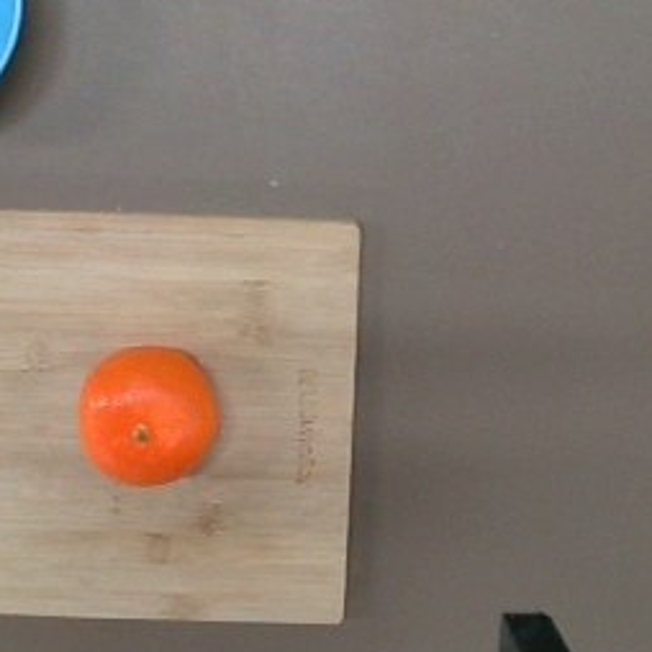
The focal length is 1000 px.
[request] How wide does the hand have to open to take the orange located at x=147, y=396?
[a] 72 mm
[b] 33 mm
[reply] [a]
[request] If I'm looking through this camera, how far away is the orange located at x=147, y=396?
[a] 512 mm
[b] 217 mm
[c] 334 mm
[reply] [a]
